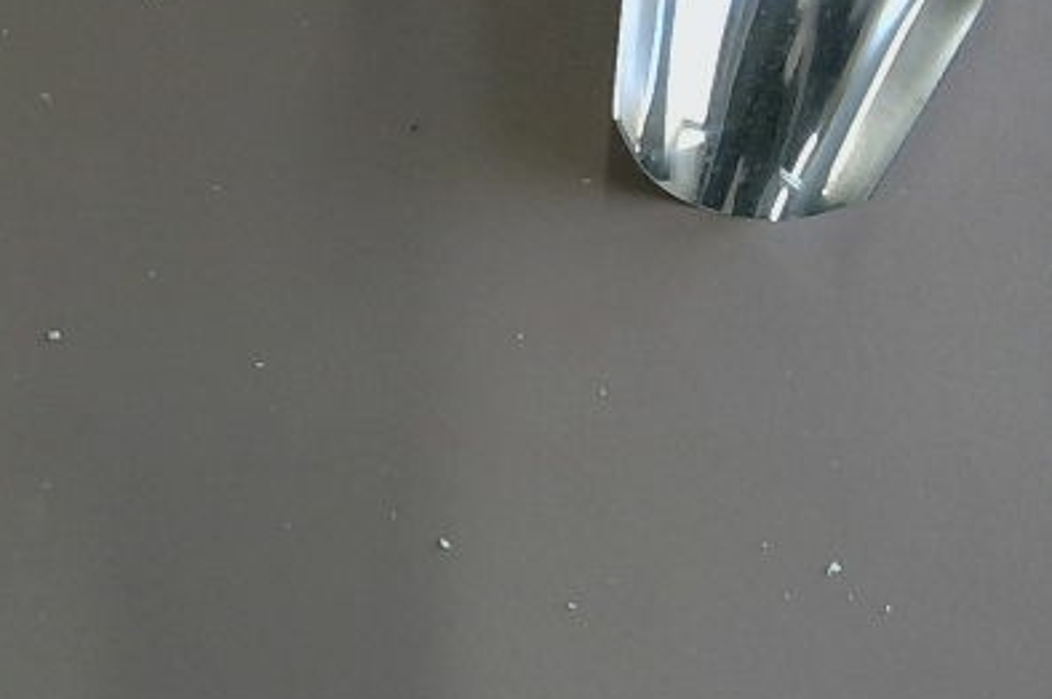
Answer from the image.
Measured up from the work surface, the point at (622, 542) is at 0 mm.
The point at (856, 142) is 23 mm above the work surface.
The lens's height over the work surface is 326 mm.
